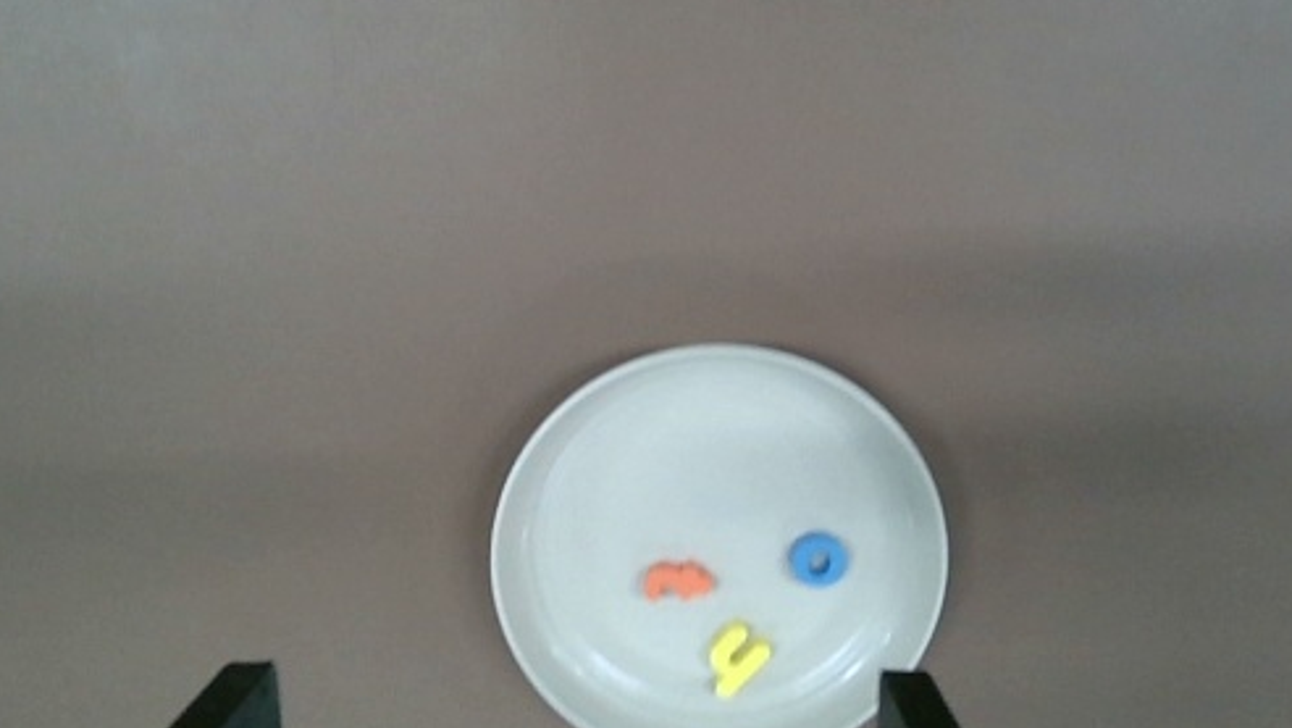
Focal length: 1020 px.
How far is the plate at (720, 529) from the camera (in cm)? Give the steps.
True size ≈ 19.8 cm
Opposite edges: (492, 558), (946, 558)
Apparent size = 946 - 492 = 454 px
Depth = focal length · true size / apparent size = 1020 · 19.8 / 454 = 44.5 cm
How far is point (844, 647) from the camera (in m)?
0.464
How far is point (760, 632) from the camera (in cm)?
46.8
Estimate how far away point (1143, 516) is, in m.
0.456
